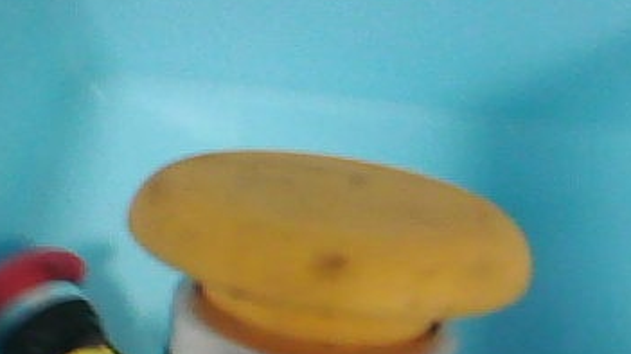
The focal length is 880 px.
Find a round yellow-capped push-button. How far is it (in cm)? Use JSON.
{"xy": [324, 250], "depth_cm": 8.5}
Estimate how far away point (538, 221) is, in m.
0.31
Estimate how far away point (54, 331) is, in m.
0.26
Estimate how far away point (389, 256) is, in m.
0.09
